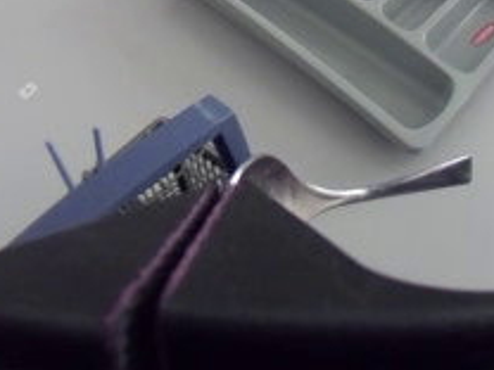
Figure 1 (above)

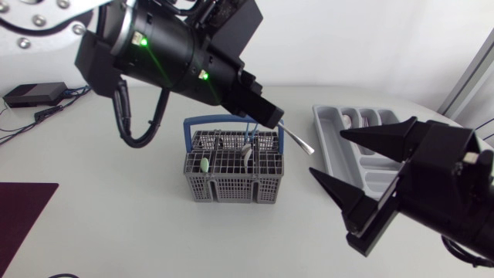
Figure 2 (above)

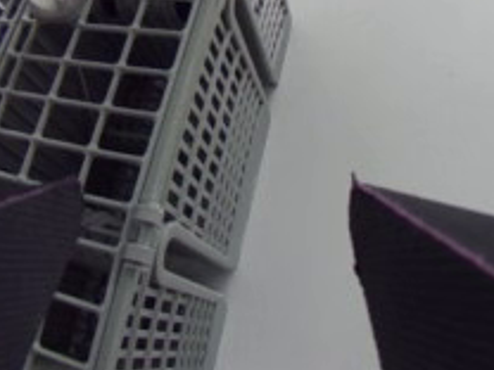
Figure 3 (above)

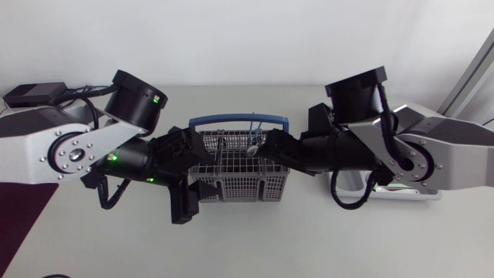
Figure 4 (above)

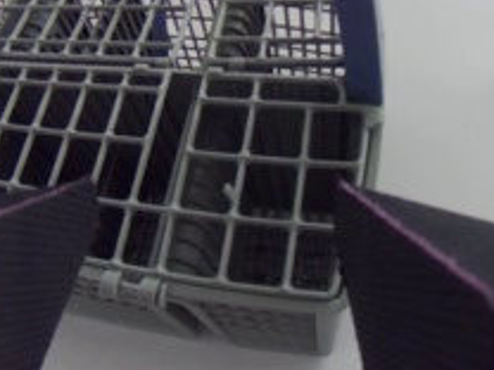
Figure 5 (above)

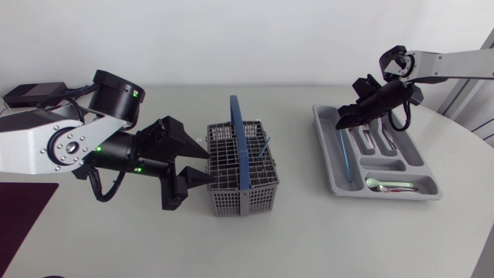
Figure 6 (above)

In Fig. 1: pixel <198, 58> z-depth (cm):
51.8
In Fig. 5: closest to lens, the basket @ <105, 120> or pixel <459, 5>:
basket @ <105, 120>
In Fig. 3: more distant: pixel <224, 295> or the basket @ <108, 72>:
pixel <224, 295>
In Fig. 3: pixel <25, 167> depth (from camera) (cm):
16.1
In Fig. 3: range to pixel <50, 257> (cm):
9.6
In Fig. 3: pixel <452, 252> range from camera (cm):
6.0
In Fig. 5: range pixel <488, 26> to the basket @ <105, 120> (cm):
25.5
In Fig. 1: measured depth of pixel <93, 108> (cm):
50.0
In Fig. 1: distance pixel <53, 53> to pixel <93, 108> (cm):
9.4
